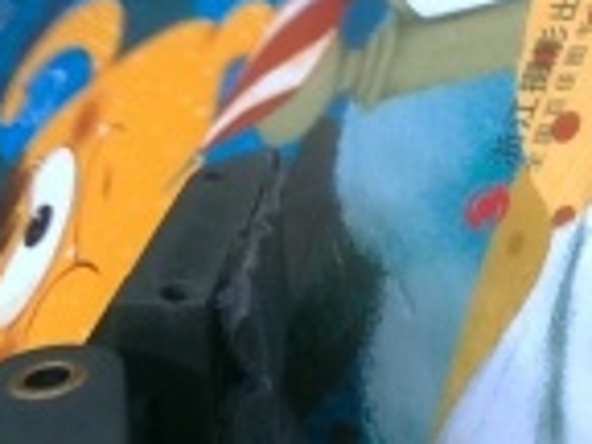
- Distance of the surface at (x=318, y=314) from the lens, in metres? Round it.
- 0.10 metres
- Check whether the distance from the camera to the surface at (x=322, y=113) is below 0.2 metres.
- yes
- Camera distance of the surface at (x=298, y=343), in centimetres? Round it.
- 10 centimetres
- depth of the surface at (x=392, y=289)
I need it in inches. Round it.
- 4 inches
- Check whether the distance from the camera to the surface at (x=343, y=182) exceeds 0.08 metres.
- yes
